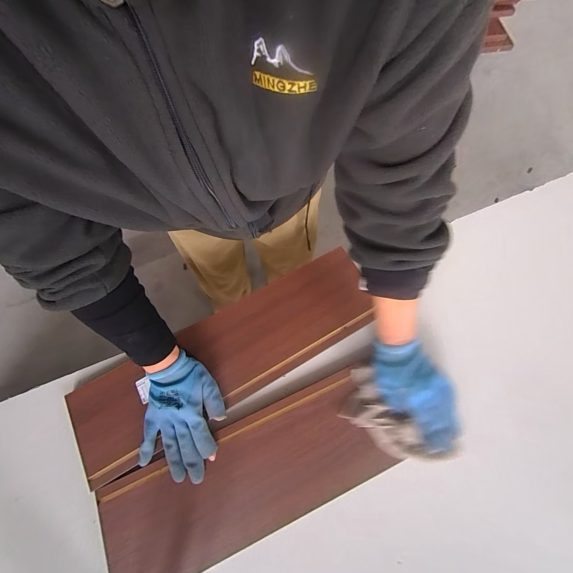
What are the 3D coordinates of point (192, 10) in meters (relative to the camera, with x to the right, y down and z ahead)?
(-0.051, -0.150, 0.145)

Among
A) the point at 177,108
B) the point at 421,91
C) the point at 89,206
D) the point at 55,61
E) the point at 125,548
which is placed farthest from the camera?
the point at 125,548

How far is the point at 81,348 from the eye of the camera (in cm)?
111.3

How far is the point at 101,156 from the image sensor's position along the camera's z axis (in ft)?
0.677

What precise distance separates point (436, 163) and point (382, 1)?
0.129m

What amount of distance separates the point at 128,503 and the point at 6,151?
47.7cm

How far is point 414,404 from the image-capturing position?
39.6cm

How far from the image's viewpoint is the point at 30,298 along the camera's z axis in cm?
143.7

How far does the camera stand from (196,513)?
1.301ft

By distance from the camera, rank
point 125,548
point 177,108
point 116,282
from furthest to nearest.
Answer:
point 125,548, point 116,282, point 177,108

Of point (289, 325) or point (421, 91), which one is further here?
point (289, 325)

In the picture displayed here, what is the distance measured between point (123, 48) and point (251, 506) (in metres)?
0.522

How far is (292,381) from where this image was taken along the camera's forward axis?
0.470 metres

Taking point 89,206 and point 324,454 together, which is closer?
point 89,206

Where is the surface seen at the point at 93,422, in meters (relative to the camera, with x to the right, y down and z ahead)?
(-0.316, 0.223, 0.438)

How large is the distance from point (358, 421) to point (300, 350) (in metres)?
0.144

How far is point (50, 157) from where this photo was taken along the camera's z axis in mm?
185

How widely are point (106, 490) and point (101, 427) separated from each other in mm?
90

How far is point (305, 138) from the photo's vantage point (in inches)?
8.47

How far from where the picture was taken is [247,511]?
0.390 m

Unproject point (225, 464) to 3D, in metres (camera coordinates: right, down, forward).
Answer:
(-0.093, 0.274, 0.410)

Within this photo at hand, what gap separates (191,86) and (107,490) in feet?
1.771
